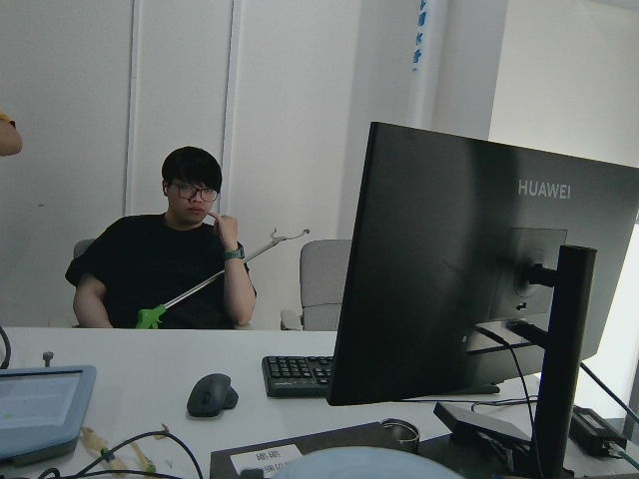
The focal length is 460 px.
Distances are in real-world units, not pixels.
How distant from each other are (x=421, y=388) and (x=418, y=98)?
1.65 metres

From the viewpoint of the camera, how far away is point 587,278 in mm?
531

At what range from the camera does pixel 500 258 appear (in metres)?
0.57

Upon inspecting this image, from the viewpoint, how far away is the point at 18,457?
1.803ft

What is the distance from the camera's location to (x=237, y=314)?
1.47 meters

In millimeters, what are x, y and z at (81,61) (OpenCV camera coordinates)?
(-1040, -769, 2002)

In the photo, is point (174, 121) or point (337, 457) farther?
point (174, 121)

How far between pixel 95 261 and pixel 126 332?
1.797 ft

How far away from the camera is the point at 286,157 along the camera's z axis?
7.458 ft

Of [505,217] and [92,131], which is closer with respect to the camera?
[505,217]

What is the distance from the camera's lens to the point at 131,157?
2100mm

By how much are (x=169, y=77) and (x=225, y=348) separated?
1.55 metres

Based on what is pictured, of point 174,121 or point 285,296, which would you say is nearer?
point 174,121

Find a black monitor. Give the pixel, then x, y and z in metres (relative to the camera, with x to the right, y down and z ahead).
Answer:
(469, 270), at (0.177, 0.039, 0.550)

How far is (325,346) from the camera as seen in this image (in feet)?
3.38

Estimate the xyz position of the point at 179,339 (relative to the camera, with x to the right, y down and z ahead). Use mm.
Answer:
(-304, 219, 992)

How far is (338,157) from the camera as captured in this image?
91.90 inches

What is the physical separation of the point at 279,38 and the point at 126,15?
26.46 inches

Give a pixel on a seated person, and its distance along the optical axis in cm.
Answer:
(179, 259), 146.8 cm
